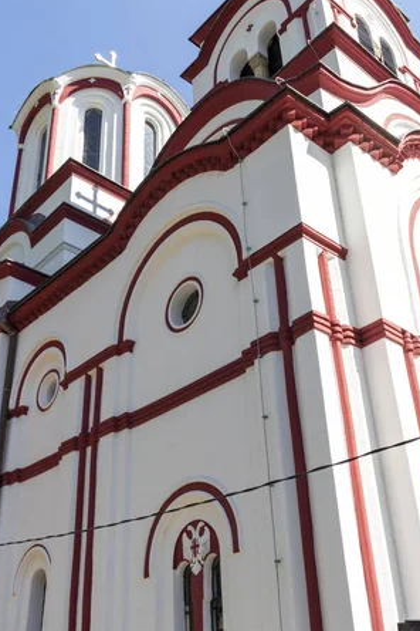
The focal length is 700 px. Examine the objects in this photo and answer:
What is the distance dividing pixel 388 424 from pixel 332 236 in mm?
2214

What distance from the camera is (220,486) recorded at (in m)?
7.21

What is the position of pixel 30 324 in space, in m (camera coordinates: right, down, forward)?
(-3.13, 0.16, 12.06)

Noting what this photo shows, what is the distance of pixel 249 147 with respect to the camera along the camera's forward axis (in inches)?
336

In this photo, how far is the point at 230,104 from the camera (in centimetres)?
1060

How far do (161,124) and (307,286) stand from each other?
13057 millimetres

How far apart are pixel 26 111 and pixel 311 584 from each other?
16.4 m

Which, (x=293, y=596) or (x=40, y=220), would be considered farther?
(x=40, y=220)

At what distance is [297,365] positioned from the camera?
22.5ft

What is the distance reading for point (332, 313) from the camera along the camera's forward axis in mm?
7127

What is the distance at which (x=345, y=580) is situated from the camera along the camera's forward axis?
18.6 feet

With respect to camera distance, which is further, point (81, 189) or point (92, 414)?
point (81, 189)

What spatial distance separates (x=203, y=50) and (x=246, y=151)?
6.02m

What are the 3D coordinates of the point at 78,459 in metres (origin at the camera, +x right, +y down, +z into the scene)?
(-1.76, 1.93, 9.28)

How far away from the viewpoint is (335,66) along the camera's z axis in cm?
1034

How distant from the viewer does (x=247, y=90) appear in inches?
404

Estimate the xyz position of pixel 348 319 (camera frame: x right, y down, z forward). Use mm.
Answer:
(1437, 38, 7276)

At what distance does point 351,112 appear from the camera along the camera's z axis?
827 centimetres

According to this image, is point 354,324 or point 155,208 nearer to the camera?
point 354,324

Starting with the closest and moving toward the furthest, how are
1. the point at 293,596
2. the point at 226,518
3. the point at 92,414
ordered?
the point at 293,596 → the point at 226,518 → the point at 92,414

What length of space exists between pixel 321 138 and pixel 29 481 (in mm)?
6545

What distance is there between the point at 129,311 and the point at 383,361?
4027 mm

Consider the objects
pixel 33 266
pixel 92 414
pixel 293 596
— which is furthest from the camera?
pixel 33 266
